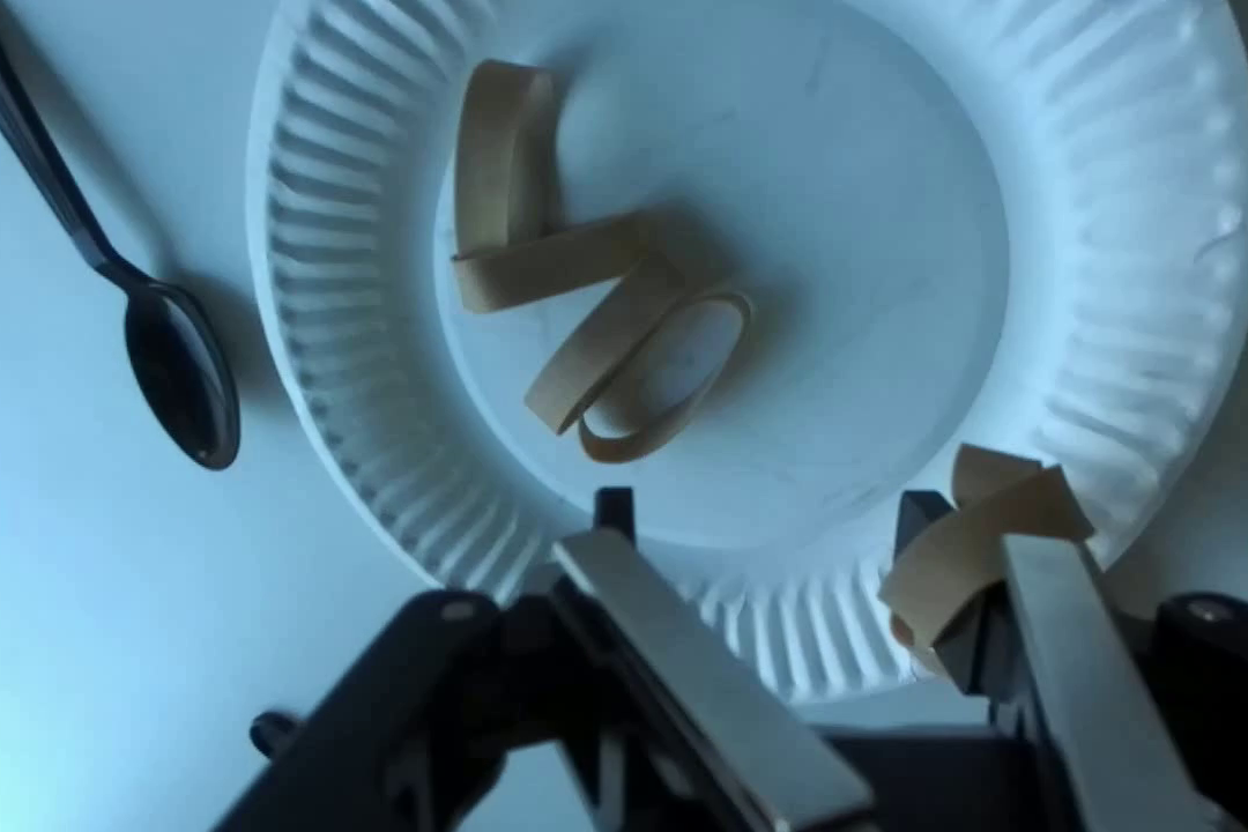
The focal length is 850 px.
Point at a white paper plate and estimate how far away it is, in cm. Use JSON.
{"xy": [958, 171], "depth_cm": 18.6}
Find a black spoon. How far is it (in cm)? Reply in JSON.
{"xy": [177, 356], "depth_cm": 25.1}
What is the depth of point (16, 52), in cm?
23.5
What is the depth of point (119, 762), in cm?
35.0
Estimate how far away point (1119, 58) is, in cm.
16.4
